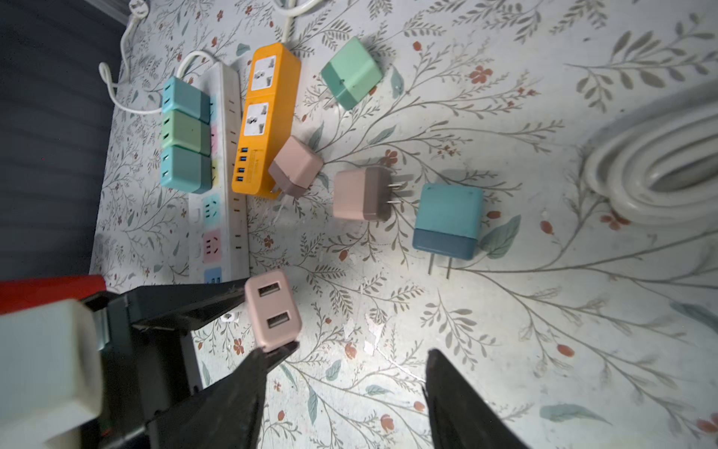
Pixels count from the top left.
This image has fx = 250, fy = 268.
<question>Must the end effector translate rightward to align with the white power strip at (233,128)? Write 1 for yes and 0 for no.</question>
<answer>0</answer>
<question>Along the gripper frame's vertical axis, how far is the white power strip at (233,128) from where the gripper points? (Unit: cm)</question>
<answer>up: 4.1cm</answer>
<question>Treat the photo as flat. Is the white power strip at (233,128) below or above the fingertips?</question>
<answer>above</answer>
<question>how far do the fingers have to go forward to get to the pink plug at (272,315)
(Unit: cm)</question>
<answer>4.6cm</answer>
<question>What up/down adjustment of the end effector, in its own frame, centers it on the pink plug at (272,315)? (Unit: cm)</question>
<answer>down: 2.5cm</answer>
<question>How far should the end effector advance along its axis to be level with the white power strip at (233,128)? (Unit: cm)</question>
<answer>27.8cm</answer>
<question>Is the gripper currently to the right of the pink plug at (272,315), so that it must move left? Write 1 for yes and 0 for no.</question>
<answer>1</answer>
